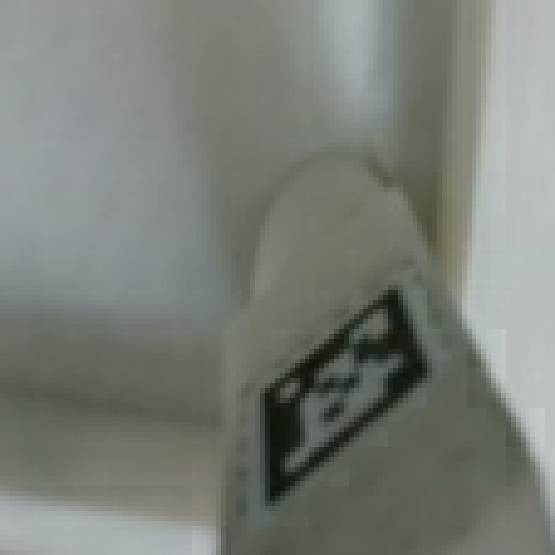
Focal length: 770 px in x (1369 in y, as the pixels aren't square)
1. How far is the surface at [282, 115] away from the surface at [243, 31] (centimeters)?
1.2 cm
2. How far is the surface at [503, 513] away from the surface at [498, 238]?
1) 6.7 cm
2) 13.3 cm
1
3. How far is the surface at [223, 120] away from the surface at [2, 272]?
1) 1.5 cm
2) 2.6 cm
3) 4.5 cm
3
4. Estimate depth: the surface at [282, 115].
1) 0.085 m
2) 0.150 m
2
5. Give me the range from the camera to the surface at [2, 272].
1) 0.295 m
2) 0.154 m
2
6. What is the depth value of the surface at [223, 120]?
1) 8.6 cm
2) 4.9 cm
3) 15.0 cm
3
